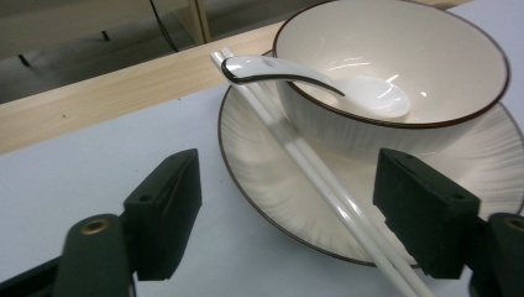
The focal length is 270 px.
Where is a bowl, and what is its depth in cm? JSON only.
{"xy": [399, 41], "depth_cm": 17.8}
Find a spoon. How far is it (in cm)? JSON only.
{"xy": [372, 93], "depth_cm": 18.5}
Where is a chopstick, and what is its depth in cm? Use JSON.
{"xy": [392, 264], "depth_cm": 11.8}
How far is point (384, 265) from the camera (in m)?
0.116
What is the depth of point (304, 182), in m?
0.169
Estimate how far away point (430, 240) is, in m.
0.070
